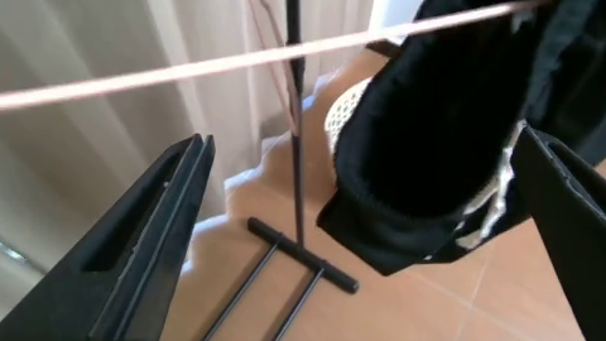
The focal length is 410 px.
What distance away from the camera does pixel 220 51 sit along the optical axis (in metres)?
0.854

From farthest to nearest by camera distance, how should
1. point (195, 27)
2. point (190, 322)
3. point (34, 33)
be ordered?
point (190, 322) > point (195, 27) > point (34, 33)

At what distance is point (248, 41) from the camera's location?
2.947 ft

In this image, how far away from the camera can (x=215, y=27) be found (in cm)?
80.4

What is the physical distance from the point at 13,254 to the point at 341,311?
2.921ft

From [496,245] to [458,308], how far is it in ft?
0.883

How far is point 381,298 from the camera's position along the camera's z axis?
4.304ft

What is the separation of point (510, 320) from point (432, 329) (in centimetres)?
25.3

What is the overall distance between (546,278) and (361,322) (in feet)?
2.093

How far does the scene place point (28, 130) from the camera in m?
0.624

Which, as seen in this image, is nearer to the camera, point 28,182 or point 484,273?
point 28,182

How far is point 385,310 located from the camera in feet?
4.234

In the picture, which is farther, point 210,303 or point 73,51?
point 210,303

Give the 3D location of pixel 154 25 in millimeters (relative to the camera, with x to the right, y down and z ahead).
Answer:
(-248, -243, 703)

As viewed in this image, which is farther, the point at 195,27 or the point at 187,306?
the point at 187,306

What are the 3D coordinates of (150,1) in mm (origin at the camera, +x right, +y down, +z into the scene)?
(-243, -271, 672)

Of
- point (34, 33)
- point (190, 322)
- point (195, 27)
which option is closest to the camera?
point (34, 33)

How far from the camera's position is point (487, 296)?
4.273 ft

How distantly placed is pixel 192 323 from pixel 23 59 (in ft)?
2.845

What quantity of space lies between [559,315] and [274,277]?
91.3 cm

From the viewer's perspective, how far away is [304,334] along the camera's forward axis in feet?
4.095

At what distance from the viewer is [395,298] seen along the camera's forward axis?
1311mm

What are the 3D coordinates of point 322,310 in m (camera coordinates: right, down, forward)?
(0.063, 0.436, 1.292)
